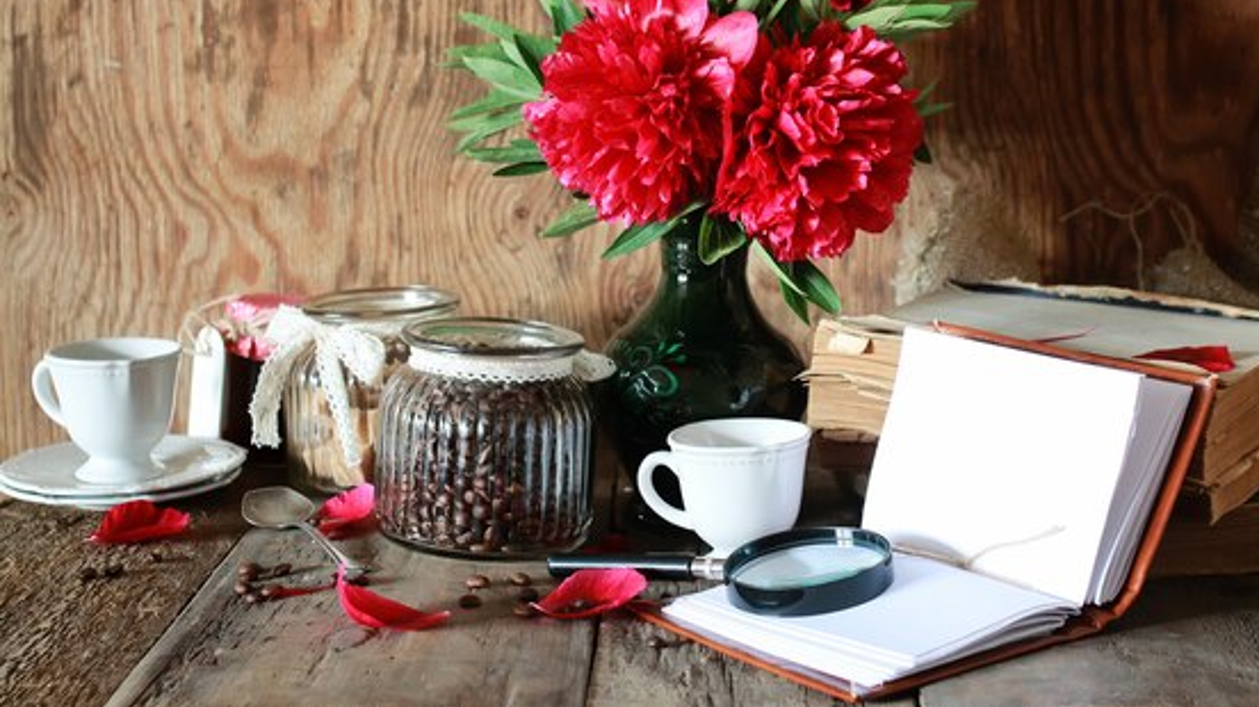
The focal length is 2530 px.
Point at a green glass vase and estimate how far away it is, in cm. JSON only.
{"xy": [694, 363], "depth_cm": 123.1}
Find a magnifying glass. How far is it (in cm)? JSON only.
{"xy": [774, 569], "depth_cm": 111.1}
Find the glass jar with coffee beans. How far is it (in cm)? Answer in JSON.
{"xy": [486, 439], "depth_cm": 116.9}
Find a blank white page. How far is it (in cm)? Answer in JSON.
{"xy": [1002, 459], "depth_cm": 113.1}
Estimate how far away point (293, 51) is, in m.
1.391
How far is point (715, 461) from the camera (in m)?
1.147
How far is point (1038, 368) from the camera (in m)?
1.126
